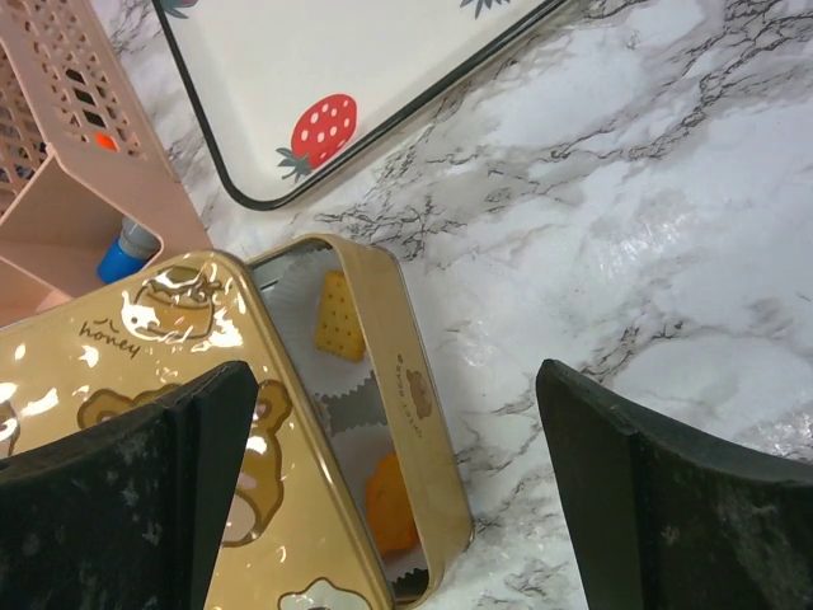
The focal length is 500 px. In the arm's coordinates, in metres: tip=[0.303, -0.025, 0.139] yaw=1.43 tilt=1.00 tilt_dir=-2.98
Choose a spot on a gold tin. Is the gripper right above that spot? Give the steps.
Gold tin: pixel (83, 361)
Spot straight below the gripper: (503, 356)
Error right in the image ≈ -0.129 m
Error up in the image ≈ 0.004 m
Image right, in the arm's axes = (cos(yaw), sin(yaw)) = (cos(1.43), sin(1.43)) = (0.140, 0.990)
Image up, in the arm's axes = (-sin(yaw), cos(yaw)) = (-0.990, 0.140)
Move = error right · image right + error up · image up = -0.129 · (0.140, 0.990) + 0.004 · (-0.990, 0.140) = (-0.022, -0.127) m
Target = tip + move = (0.303, -0.025) + (-0.022, -0.127) = (0.281, -0.152) m
Distance to move = √((-0.022)² + (-0.127)²) = 0.129 m
Lined up (within 0.02 m)? 0.129 ≥ 0.02, so no
